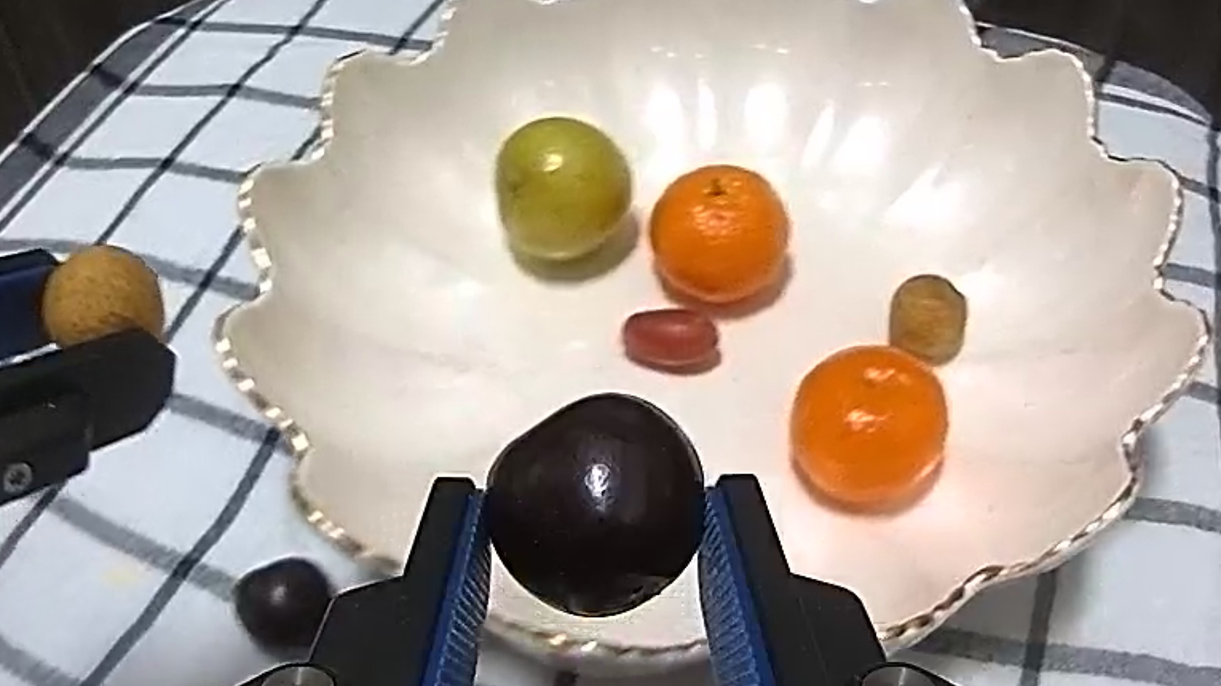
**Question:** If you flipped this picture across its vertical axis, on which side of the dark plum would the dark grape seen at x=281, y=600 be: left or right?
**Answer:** right

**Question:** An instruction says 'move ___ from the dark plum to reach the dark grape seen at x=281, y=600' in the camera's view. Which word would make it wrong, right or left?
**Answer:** right

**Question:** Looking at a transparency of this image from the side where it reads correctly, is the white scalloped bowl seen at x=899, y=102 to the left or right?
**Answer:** right

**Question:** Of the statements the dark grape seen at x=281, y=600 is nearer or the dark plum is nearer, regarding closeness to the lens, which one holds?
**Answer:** the dark plum is nearer

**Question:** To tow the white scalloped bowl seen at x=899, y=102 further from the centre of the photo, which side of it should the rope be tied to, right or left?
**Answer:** right

